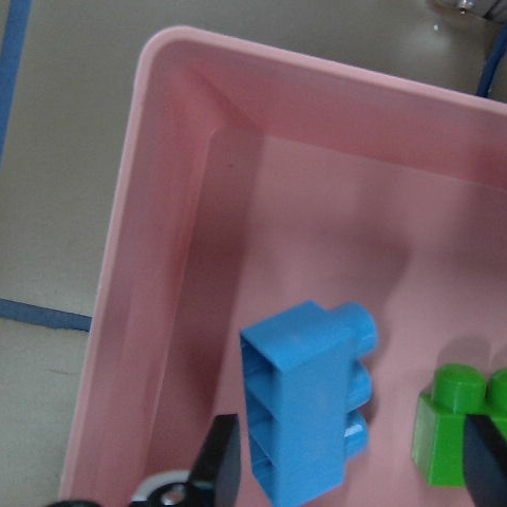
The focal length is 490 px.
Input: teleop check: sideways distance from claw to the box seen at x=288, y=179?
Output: 2.9 centimeters left
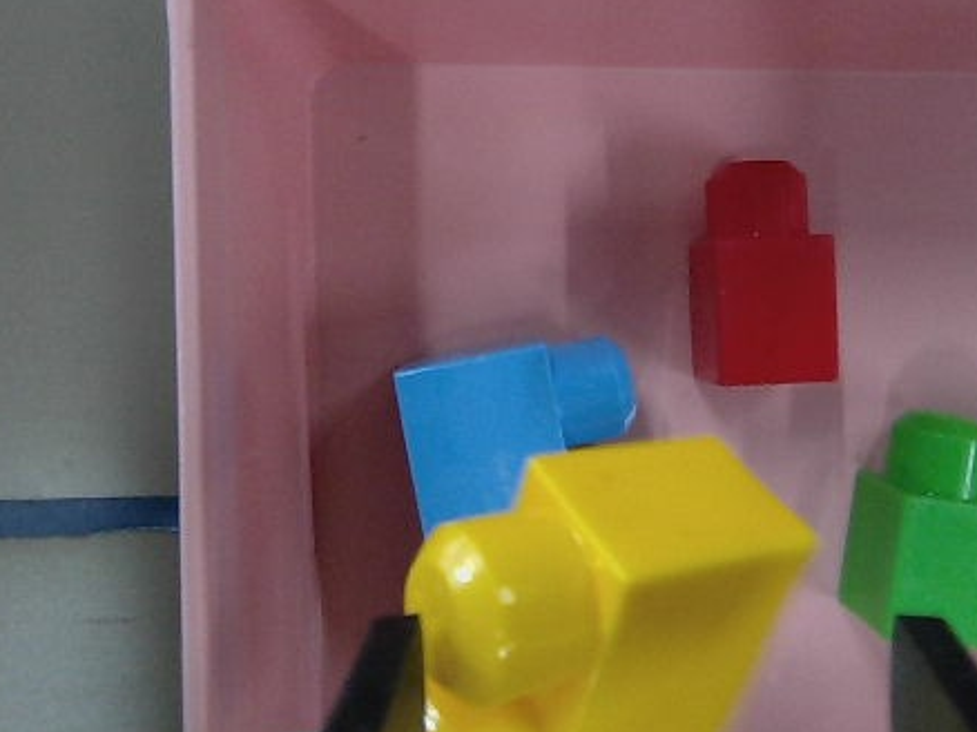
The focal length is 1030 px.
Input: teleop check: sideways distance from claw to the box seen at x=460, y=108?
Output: 4.8 centimeters left
